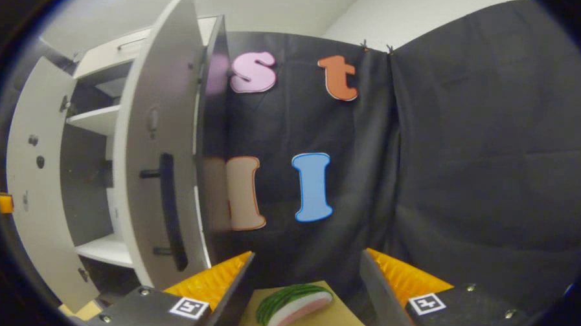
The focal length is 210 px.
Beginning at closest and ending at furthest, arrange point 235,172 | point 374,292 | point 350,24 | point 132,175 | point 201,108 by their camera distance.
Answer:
point 374,292, point 132,175, point 201,108, point 235,172, point 350,24

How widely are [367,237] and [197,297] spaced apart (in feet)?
3.13

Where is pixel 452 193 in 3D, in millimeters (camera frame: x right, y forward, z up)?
(620, 611, -131)

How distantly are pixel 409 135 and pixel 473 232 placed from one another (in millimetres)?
573

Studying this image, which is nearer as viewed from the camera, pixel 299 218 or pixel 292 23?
pixel 299 218

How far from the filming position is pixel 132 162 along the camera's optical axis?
0.586 ft

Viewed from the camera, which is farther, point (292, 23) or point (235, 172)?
point (292, 23)

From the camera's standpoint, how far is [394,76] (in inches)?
36.33

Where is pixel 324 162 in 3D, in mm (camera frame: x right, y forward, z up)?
(141, 858, 2)

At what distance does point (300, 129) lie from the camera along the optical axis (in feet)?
2.76

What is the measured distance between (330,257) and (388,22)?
1700 mm

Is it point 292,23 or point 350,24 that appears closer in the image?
point 350,24

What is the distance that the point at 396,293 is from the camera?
0.249 feet

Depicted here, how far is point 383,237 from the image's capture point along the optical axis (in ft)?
2.92

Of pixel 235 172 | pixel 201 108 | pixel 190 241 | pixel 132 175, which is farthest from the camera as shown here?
pixel 235 172

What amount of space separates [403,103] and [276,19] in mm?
1956

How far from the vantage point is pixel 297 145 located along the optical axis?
2.743 feet

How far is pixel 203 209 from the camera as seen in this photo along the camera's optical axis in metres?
0.40

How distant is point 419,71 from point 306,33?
79.22 inches

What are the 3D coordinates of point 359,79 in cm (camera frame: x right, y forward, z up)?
(33.7, 91.4, 47.8)

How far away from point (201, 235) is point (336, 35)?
232.7cm

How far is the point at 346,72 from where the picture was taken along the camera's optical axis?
35.50 inches

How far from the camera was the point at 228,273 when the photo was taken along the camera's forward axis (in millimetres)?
110
